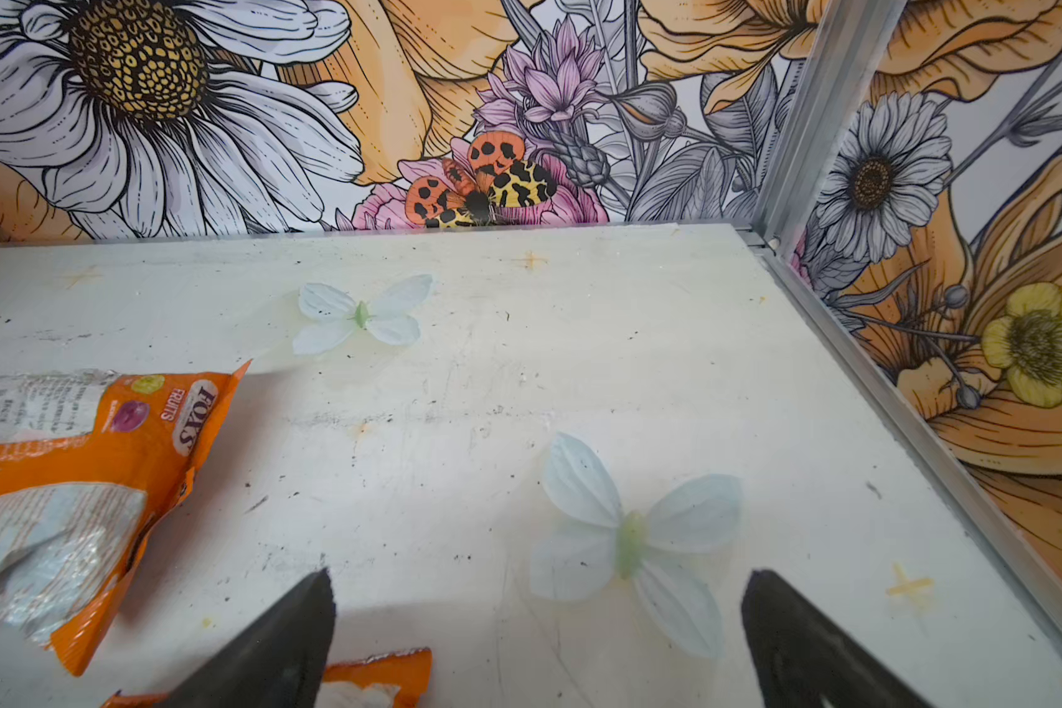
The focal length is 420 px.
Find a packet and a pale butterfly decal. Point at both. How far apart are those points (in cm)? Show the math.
Packet: pixel (79, 452), depth ~ 17.9 cm
Pale butterfly decal: pixel (610, 543), depth ~ 20.0 cm
Offset in the image plane ~ 23.6 cm
Depth offset = 20.0 - 17.9 = 2.1 cm
Distance = sqrt(offset in the image plane**2 + depth offset**2) = sqrt(23.6**2 + 2.1**2) = 23.7 cm
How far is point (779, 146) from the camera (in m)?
0.411
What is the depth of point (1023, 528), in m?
0.254
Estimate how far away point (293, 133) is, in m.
0.374
